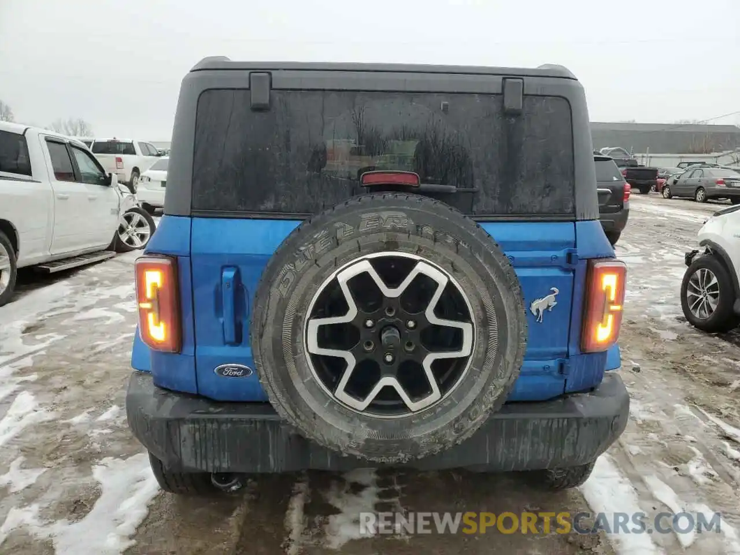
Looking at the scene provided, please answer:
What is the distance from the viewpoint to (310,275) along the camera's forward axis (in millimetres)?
1819

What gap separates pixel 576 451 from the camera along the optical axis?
214 centimetres

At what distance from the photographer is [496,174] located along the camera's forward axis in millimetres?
2207

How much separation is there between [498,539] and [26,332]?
5.03 meters

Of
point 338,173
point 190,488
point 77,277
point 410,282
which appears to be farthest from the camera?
point 77,277

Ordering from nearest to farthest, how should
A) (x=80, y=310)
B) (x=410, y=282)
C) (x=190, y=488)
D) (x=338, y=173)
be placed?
(x=410, y=282)
(x=338, y=173)
(x=190, y=488)
(x=80, y=310)

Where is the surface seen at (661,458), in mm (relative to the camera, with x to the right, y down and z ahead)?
(1774, 1105, 3086)

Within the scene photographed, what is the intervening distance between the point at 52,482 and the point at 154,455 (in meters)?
0.95

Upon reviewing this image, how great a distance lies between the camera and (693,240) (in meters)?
11.0

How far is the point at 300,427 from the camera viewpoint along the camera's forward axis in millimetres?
1899

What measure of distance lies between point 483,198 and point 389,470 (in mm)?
1631

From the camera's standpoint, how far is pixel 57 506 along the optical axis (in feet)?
8.40

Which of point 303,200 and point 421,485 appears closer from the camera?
point 303,200

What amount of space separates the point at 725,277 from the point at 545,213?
3899 mm

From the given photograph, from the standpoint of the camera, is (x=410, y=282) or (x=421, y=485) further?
(x=421, y=485)

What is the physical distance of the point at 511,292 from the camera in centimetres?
187

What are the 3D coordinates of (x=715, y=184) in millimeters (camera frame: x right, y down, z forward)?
(13678, -3674, 20047)

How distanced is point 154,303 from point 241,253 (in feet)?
1.43

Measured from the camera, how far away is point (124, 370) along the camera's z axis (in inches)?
169

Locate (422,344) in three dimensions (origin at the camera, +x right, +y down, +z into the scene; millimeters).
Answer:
(202, 257, 1934)

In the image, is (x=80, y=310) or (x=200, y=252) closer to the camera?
(x=200, y=252)

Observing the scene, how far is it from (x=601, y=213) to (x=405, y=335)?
8938mm

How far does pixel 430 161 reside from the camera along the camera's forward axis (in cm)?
220
